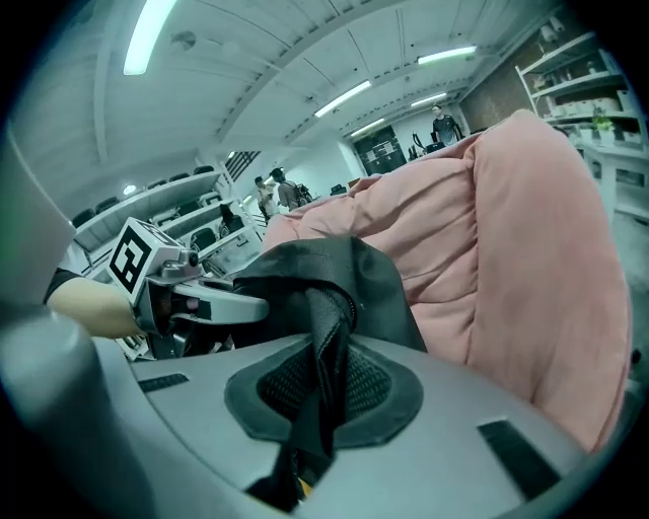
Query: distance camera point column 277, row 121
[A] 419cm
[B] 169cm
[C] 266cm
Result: [C]
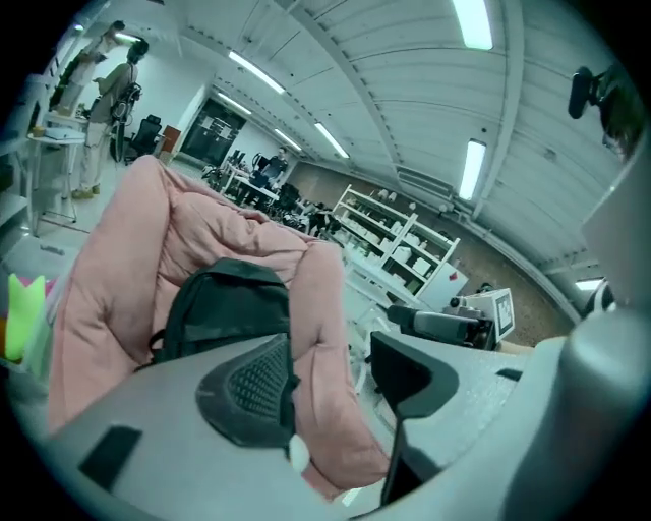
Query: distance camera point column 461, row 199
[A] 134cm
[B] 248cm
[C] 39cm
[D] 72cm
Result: [B]
